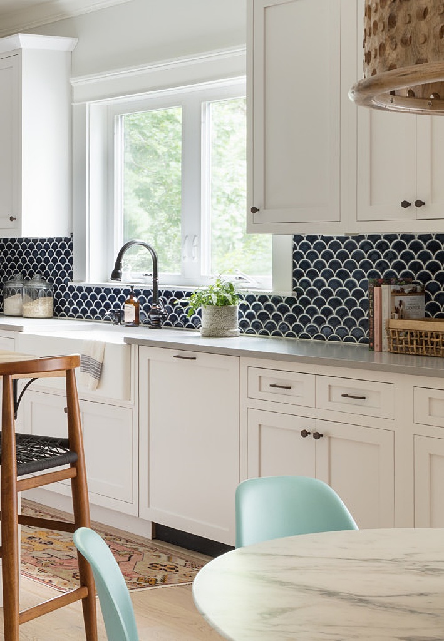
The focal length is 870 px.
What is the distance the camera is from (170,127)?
15.2ft

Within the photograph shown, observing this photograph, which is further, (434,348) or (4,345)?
(4,345)

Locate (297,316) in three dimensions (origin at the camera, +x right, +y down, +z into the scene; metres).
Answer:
(0.35, -0.02, 3.95)

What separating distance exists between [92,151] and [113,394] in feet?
5.53

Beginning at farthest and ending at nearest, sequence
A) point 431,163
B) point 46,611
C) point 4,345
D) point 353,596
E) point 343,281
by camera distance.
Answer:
point 4,345, point 343,281, point 431,163, point 46,611, point 353,596

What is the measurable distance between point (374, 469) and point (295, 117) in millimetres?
1423

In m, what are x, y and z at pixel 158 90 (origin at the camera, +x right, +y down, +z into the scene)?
(-0.33, -1.20, 4.51)

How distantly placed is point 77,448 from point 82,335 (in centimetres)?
181

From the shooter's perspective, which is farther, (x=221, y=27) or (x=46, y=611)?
(x=221, y=27)

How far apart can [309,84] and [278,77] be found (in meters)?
0.16

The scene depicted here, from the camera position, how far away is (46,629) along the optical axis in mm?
3010

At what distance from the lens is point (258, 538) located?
1.93 meters

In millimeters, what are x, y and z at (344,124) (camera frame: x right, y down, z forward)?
(466, -743, 3287)

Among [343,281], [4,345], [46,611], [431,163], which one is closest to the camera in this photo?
[46,611]

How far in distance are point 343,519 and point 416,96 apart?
3.24 feet

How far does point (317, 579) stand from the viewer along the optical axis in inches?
57.6

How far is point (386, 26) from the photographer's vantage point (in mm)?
1214

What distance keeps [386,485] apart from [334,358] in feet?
1.57

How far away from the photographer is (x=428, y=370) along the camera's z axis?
2809mm

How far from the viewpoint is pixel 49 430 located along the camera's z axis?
4.38 meters

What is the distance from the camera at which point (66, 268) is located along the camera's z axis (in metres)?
5.19

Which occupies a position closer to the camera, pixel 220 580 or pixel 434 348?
pixel 220 580

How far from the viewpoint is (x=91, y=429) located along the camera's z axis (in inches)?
163
